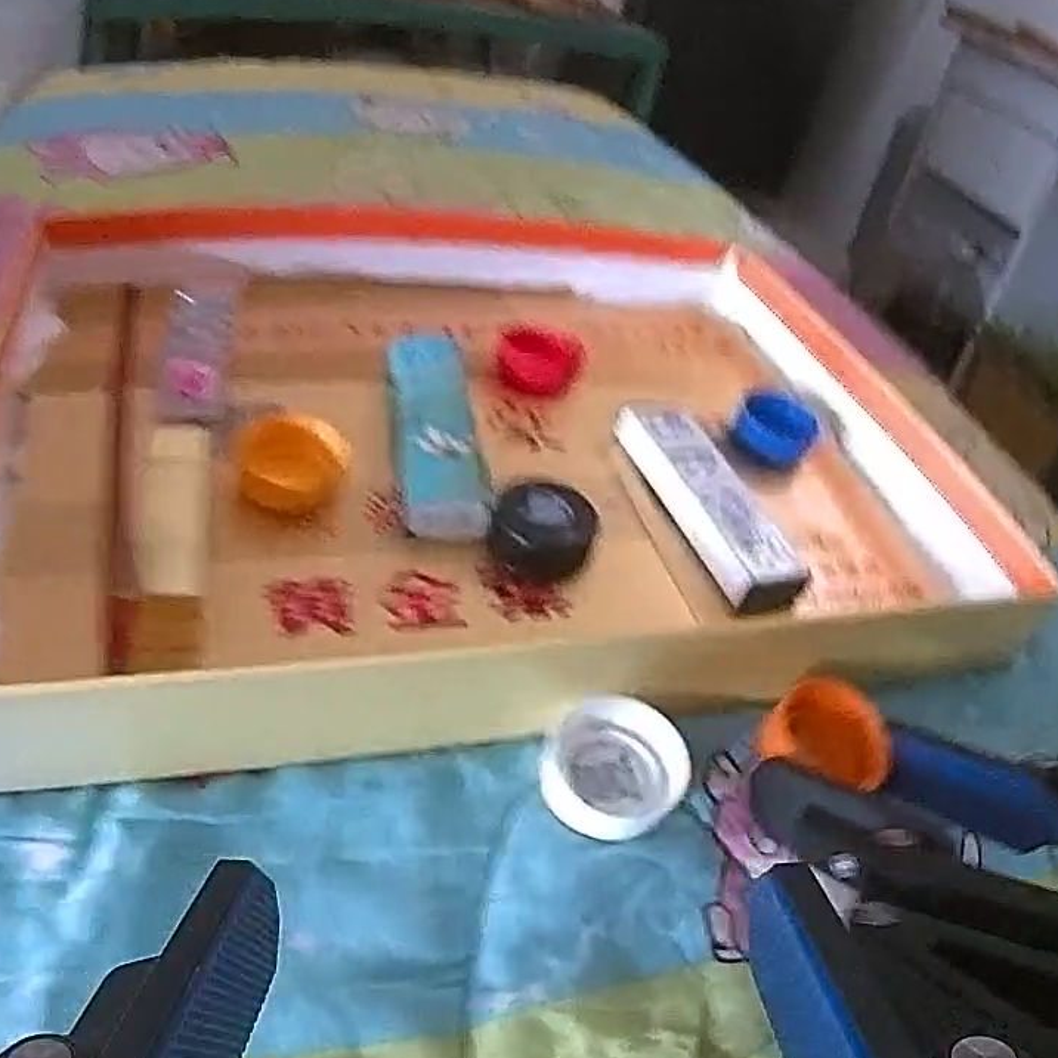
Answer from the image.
> If the camera's view of one object were obstructed by the other after lining them up, which would be getting obstructed, the blue cap at <770, 429> or the white cap at <613, 770>?
the blue cap
> Would the white cap at <613, 770> need a longer hook than the blue cap at <770, 429> to pull it in to the camera?
no
> If you index the photo as a matrix with rows counted from the top, does the white cap at <613, 770> sit in an earlier row than the blue cap at <770, 429>?
no
> Viewed in portrait after a clockwise quarter-turn, does the blue cap at <770, 429> lie toward the bottom or top?
bottom
